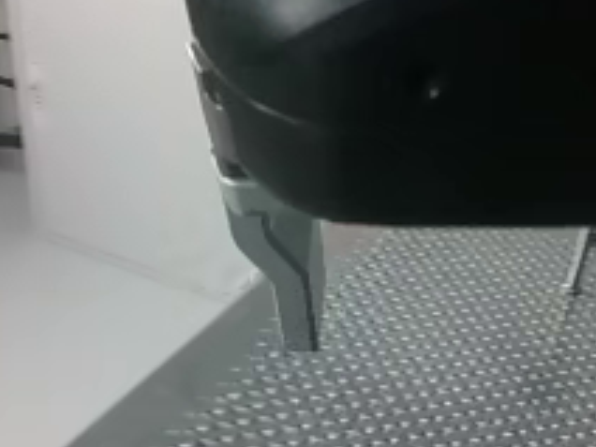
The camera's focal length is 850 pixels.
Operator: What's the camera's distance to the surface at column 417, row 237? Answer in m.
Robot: Estimated at 0.86 m.
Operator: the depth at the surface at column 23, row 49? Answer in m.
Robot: About 1.89 m from the camera.
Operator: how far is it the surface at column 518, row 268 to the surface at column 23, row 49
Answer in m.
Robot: They're about 1.38 m apart.
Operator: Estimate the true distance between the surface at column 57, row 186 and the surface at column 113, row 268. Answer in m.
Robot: Estimated: 0.22 m.
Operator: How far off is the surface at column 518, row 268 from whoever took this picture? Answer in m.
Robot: Estimated at 0.82 m.
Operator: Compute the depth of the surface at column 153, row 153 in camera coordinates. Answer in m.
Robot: About 1.84 m.
